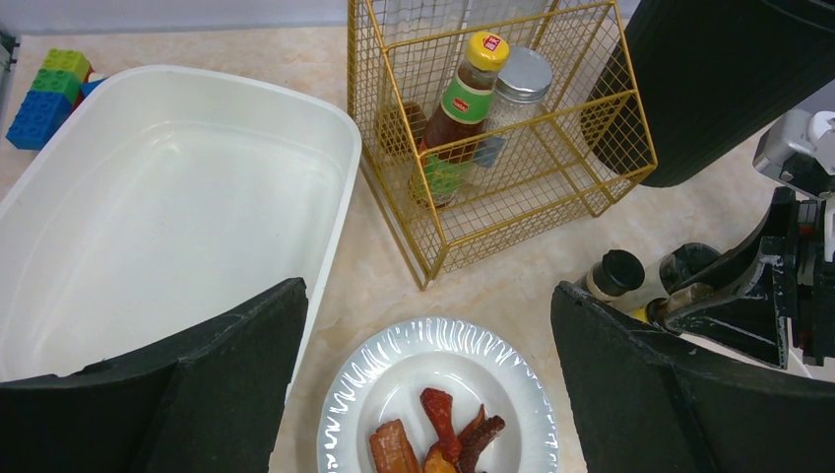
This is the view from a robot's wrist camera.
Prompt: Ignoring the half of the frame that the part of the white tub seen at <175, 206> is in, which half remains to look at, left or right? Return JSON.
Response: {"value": "right"}

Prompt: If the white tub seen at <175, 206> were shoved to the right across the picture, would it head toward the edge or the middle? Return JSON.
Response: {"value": "the middle"}

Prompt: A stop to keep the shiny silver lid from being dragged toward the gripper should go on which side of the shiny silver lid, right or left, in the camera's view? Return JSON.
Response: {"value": "left"}

